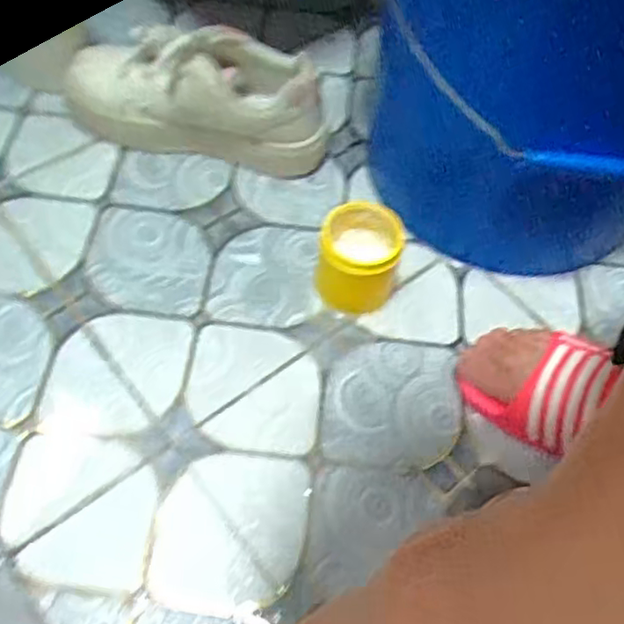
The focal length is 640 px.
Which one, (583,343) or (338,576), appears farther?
(583,343)

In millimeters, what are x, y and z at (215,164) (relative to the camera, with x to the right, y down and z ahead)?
(-91, -140, 607)

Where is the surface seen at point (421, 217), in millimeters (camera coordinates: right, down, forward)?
(96, -83, 559)

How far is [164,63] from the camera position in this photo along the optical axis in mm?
531

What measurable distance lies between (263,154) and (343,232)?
0.12 m

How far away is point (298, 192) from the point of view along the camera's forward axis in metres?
0.60

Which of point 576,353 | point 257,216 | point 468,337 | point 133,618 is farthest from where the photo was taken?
point 257,216

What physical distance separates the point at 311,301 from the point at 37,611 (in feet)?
0.96

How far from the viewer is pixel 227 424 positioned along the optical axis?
0.47 m

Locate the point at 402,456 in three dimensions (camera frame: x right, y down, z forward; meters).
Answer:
(0.066, 0.106, 0.470)

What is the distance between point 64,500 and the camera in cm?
44.1

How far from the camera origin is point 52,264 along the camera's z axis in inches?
21.35

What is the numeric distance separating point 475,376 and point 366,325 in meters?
0.10

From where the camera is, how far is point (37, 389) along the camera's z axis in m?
0.48

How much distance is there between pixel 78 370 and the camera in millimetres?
492

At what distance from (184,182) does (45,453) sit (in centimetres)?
27.2

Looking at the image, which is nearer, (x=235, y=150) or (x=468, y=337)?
(x=468, y=337)

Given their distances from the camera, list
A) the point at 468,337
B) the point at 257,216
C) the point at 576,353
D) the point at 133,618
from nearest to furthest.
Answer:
the point at 133,618, the point at 576,353, the point at 468,337, the point at 257,216

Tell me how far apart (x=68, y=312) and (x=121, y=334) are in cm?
5.0

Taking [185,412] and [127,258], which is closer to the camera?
[185,412]

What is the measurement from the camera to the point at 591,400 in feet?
1.51

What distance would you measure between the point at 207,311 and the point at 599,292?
1.120ft

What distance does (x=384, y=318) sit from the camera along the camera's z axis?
20.91 inches
